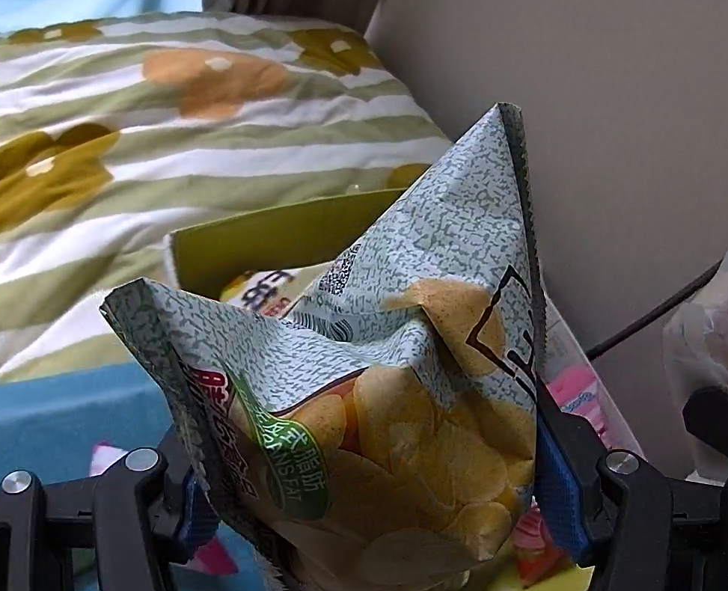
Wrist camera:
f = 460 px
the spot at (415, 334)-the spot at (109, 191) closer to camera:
the spot at (415, 334)
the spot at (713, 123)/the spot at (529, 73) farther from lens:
the spot at (529, 73)
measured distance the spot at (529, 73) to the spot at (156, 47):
0.758 m
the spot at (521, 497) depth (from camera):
0.087 m
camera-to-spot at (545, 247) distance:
0.905 m
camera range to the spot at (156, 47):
0.743 m
